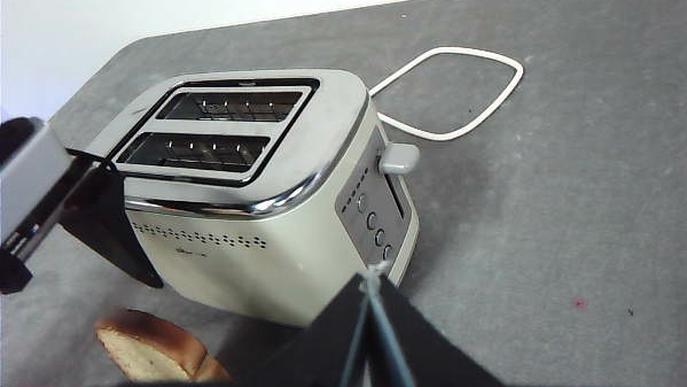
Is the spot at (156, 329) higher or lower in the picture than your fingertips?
Lower

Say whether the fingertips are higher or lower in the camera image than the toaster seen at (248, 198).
Lower

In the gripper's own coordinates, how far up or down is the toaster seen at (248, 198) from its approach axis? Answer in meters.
Down 0.056 m

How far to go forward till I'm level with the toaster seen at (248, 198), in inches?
7.5 in

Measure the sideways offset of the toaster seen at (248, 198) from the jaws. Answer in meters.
Left 0.081 m

